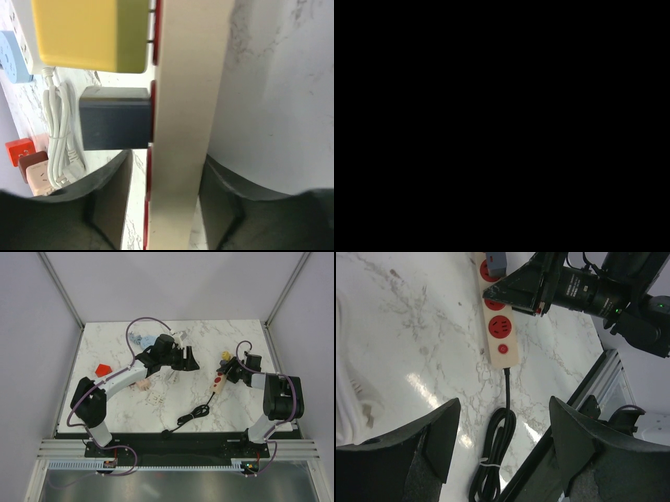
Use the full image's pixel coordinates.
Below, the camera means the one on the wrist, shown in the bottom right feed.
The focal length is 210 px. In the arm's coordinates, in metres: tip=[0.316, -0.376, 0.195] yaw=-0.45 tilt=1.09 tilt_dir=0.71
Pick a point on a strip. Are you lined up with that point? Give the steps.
Strip: pixel (497, 330)
Where the gripper would land if lowered straight down: (429, 398)
Error right in the image ≈ 0.094 m
Error up in the image ≈ 0.109 m
Image right, in the arm's axes = (cos(yaw), sin(yaw)) = (cos(-0.45), sin(-0.45)) = (0.900, -0.435)
Image up, in the arm's axes = (-sin(yaw), cos(yaw)) = (0.435, 0.900)
Move = error right × image right + error up × image up = 0.094 × (0.900, -0.435) + 0.109 × (0.435, 0.900) = (0.132, 0.057) m
Goal = tip + move = (0.316, -0.376) + (0.132, 0.057) = (0.448, -0.319) m
Distance to move = √(0.132² + 0.057²) = 0.144 m
Lined up (within 0.02 m)? 0.144 ≥ 0.02, so no
